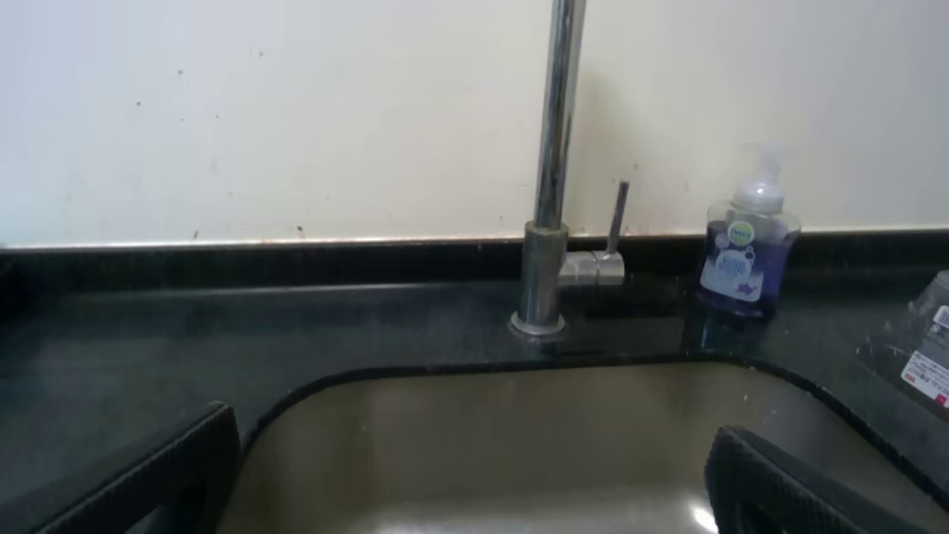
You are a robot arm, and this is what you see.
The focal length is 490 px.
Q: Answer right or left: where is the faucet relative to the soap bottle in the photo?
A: Left
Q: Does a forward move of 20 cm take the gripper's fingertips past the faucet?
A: Nope
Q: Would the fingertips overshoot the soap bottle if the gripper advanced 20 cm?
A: Nope
